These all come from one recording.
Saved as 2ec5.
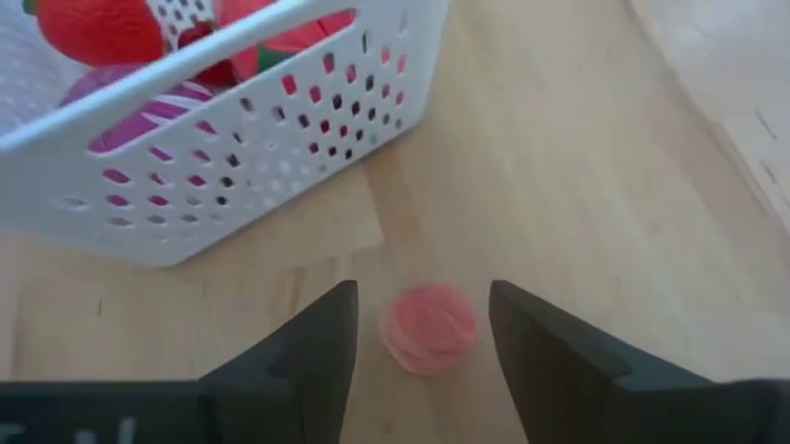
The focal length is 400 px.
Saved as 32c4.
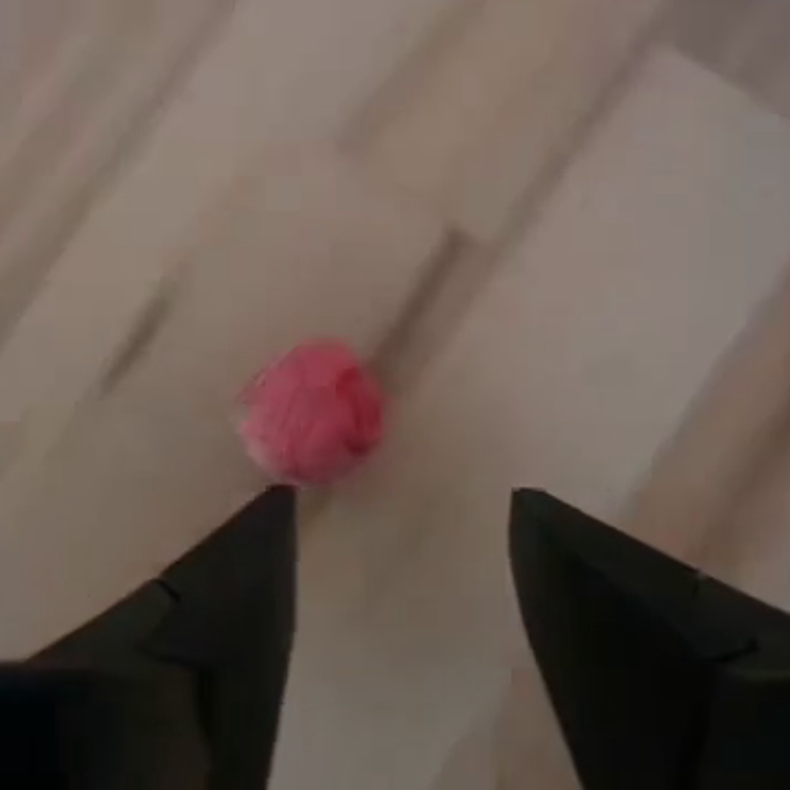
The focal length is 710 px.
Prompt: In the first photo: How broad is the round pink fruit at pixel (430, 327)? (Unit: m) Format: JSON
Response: {"value_m": 0.03}

